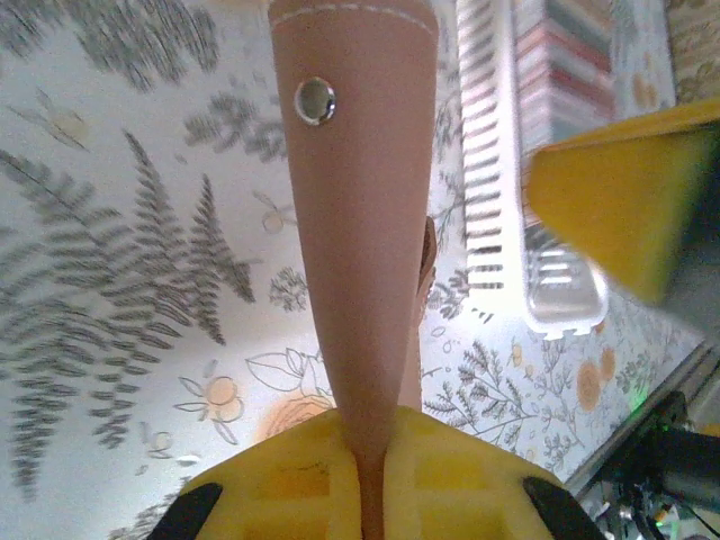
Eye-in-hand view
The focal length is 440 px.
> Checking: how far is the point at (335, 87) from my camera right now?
Approx. 6.2 centimetres
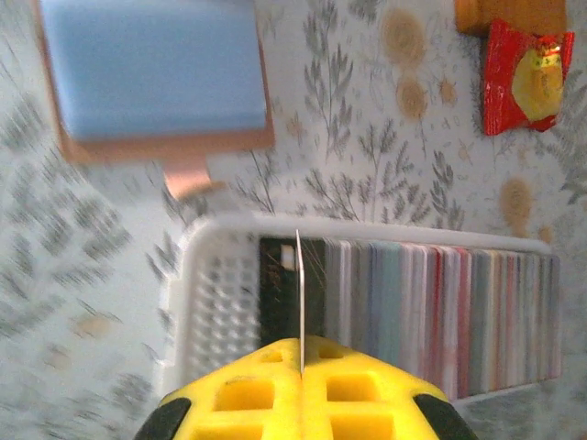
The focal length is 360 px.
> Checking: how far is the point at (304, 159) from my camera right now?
Approx. 21.6 centimetres
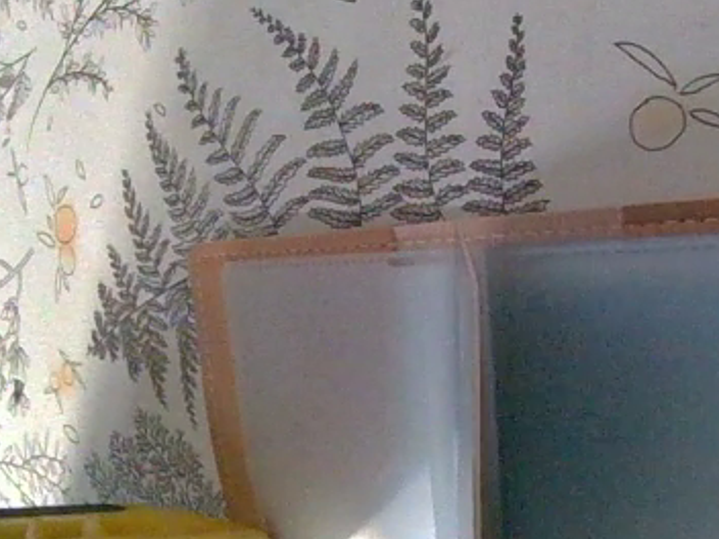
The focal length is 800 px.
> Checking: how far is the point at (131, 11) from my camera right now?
Approx. 20.9 centimetres
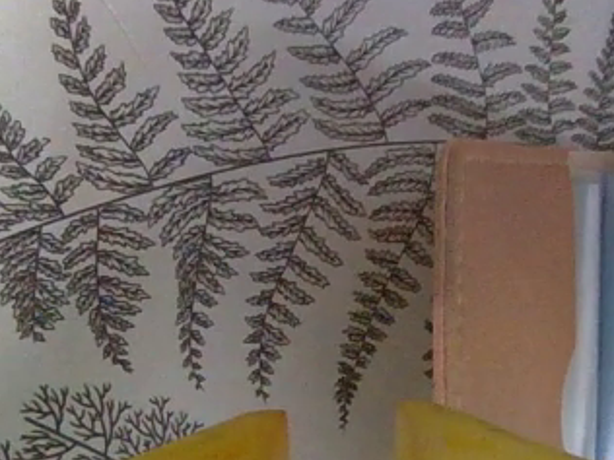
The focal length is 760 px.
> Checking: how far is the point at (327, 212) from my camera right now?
Approx. 14.0 centimetres
